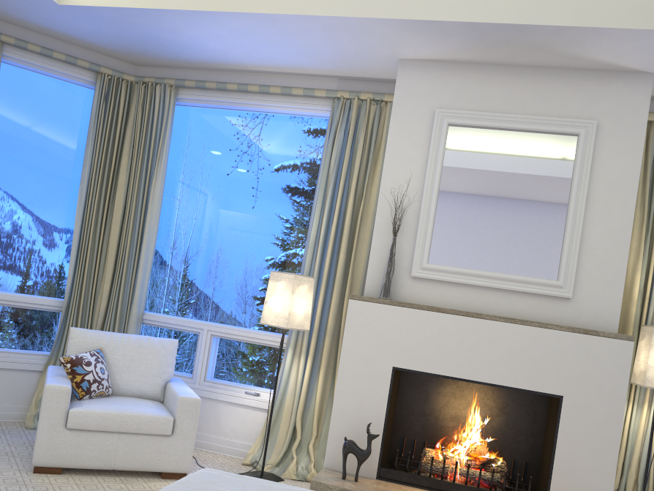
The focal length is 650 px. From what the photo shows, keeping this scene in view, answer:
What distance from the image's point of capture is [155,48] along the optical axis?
13.7 ft

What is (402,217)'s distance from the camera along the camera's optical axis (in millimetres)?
3590

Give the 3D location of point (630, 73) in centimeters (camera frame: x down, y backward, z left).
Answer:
(-90, -349, -159)

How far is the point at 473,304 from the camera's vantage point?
3510 millimetres

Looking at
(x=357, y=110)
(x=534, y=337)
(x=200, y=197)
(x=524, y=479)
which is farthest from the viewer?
(x=200, y=197)

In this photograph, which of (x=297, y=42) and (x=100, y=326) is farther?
(x=100, y=326)

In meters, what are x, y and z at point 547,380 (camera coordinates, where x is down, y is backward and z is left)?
(0.69, -3.29, -1.12)

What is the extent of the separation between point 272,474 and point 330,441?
20.1 inches

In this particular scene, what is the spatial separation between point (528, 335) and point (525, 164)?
36.2 inches

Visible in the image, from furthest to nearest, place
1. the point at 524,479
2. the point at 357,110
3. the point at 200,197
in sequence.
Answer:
the point at 200,197
the point at 357,110
the point at 524,479

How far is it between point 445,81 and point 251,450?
249 cm

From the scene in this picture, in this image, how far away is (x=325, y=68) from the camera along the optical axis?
13.4ft

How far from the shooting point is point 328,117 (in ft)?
14.1

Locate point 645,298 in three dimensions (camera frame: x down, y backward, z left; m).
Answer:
(0.30, -3.63, -1.77)

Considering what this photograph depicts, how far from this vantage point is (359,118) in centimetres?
413

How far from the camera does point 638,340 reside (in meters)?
3.62

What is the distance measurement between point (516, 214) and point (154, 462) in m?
2.34

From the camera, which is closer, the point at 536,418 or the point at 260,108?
the point at 536,418

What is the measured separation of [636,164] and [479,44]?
3.35 feet

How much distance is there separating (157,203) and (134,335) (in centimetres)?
99

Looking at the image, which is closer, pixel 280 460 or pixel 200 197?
pixel 280 460

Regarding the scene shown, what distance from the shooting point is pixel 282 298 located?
145 inches

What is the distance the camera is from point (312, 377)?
398 cm
